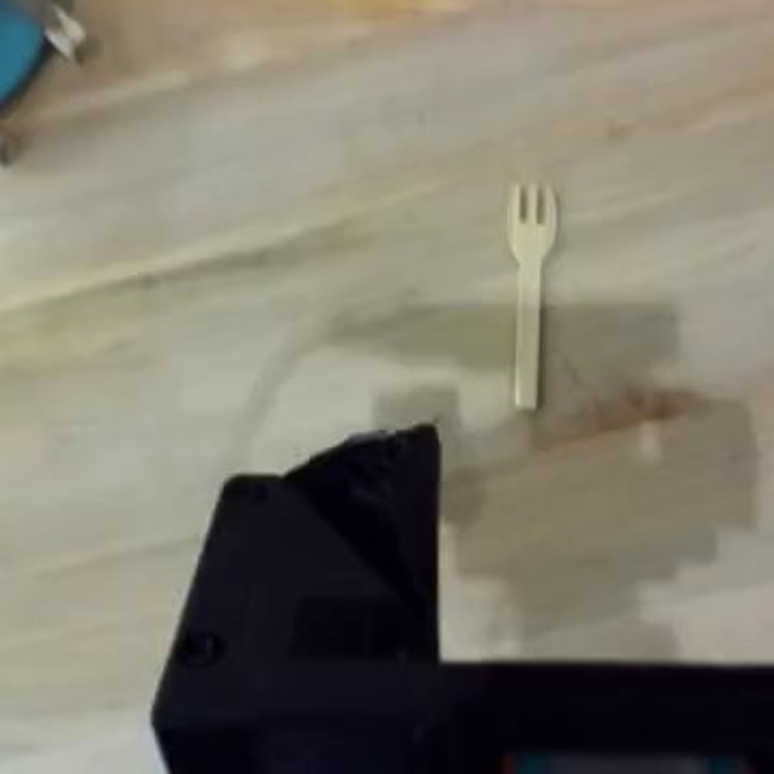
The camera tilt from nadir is 7°.
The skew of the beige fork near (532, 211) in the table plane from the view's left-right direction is 90°.
